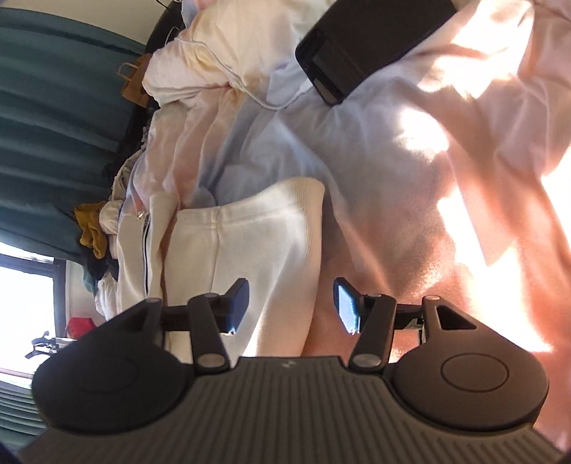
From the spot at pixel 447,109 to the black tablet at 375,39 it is 8 cm.
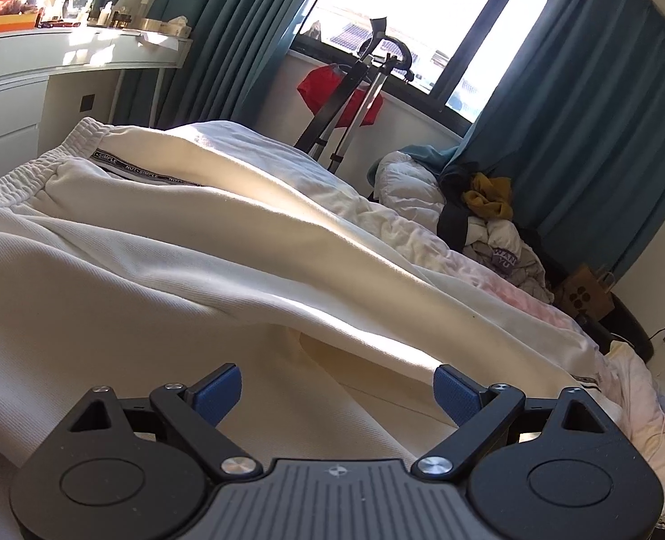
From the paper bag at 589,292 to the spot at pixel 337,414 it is 177 cm.
